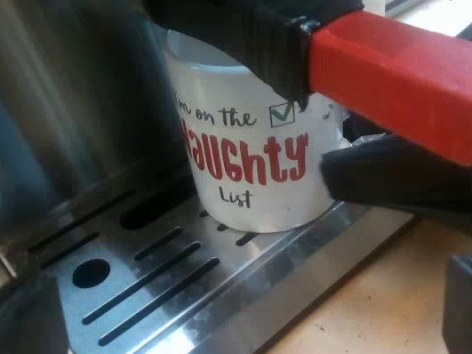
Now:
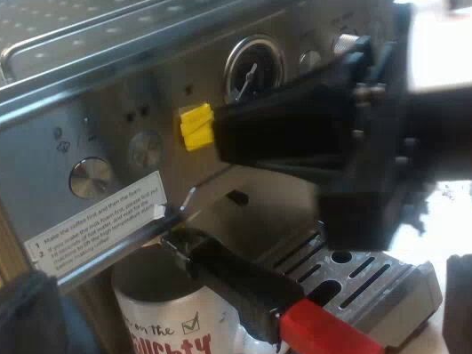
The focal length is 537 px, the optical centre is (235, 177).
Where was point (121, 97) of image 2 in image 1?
out of view
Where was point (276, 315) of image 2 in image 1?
[304, 27]
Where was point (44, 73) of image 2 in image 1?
out of view
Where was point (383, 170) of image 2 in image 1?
out of view
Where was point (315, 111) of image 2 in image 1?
out of view
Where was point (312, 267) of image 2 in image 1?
hidden
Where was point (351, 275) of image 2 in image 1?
hidden
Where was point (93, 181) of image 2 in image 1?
out of view
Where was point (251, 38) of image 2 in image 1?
out of view
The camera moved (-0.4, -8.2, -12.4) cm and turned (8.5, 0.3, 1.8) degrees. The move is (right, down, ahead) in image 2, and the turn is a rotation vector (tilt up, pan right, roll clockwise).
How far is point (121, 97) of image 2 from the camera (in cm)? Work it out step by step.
Same point in image 1: out of view, so can't triangulate
Depth by eye ≈ 23.6 cm
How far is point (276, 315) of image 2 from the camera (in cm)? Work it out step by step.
Same point in image 1: (304, 27)
Lens distortion: small
Without the rotation = (304, 27) rotated by (-8.5, -0.3, -1.8) degrees = (296, 108)
Disparity in y = 108 - 315 = -207 px
Pixels from centre = 108 - 177 = -69 px
Depth = (focal length * move down - pixels from centre * move ahead) / disparity = (537 * (-8.2) - (-69) * (-12.4)) / (-207) = (-4403.4 - 855.6) / (-207) = -5259 / (-207) = 25.4 cm
